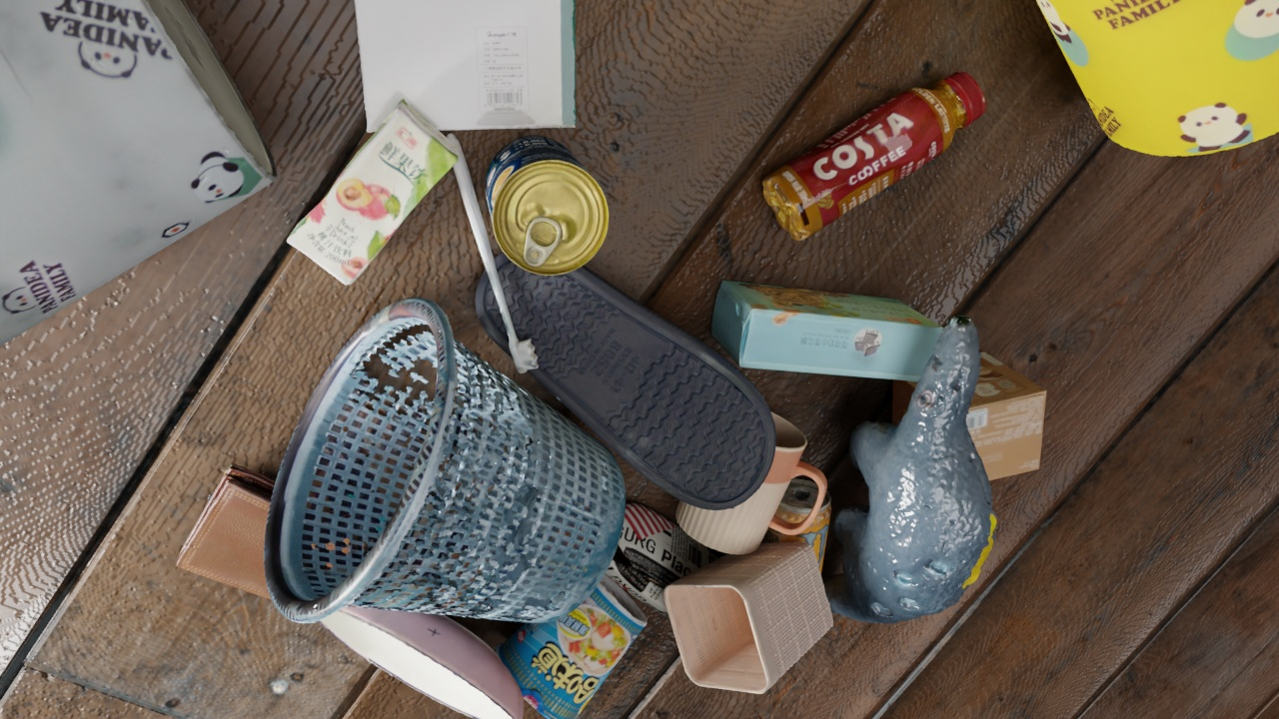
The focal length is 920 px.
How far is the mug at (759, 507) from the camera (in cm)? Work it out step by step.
Endpoints: (693, 539), (802, 433)
Physical size ~ 12.9 cm
Size in the image = sqrt((802 - 693)**2 + (539 - 433)**2) = 152 px
Distance = focal length * physical size / size in the image = 920 * 12.9 / 152 = 78.1 cm
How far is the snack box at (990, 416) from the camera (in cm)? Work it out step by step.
Endpoints: (895, 381), (1039, 468)
Physical size ~ 14.7 cm
Size in the image = sqrt((1039 - 895)**2 + (468 - 381)**2) = 168 px
Distance = focal length * physical size / size in the image = 920 * 14.7 / 168 = 80.5 cm
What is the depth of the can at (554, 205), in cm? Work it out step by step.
Endpoints: (545, 137), (545, 275)
Physical size ~ 9.6 cm
Size in the image = 275 - 137 = 138 px
Distance = focal length * physical size / size in the image = 920 * 9.6 / 138 = 64.0 cm
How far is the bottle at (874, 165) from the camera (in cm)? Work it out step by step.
Endpoints: (774, 216), (980, 87)
Physical size ~ 18.8 cm
Size in the image = sqrt((980 - 774)**2 + (216 - 87)**2) = 243 px
Distance = focal length * physical size / size in the image = 920 * 18.8 / 243 = 71.2 cm
